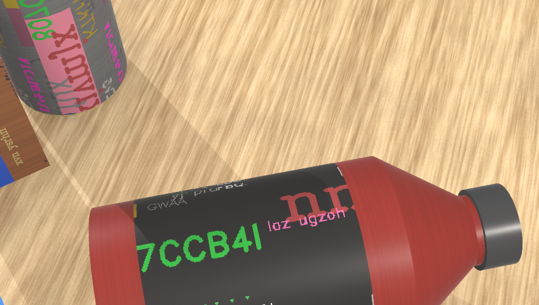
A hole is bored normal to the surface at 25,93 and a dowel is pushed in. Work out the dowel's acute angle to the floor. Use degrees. about 0 degrees
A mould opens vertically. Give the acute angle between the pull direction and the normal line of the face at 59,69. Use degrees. about 90 degrees
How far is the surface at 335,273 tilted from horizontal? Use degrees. about 32 degrees
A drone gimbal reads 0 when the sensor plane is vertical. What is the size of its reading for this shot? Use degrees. about 56 degrees
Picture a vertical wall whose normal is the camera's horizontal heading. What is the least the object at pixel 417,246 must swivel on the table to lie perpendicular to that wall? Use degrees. about 81 degrees
